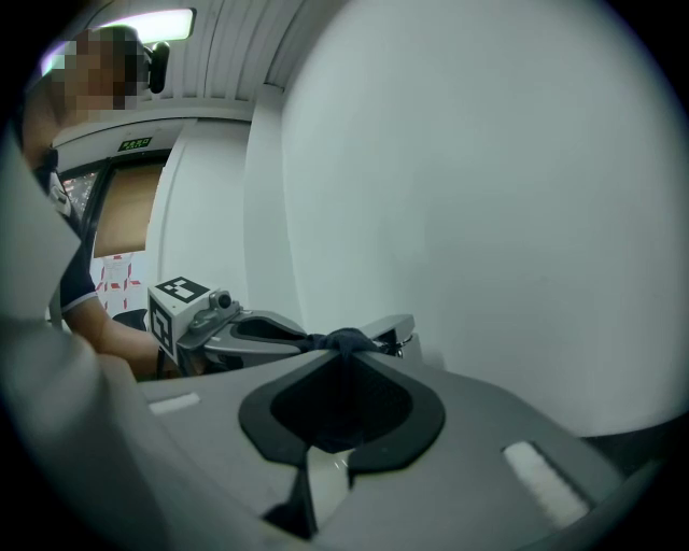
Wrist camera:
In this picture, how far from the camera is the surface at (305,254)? 557 millimeters
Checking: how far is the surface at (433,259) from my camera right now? 207 millimeters
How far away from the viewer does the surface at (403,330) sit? 167 millimeters
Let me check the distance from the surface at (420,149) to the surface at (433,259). 167 millimeters
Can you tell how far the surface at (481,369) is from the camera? 149 millimeters
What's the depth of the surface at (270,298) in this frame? 594 millimeters
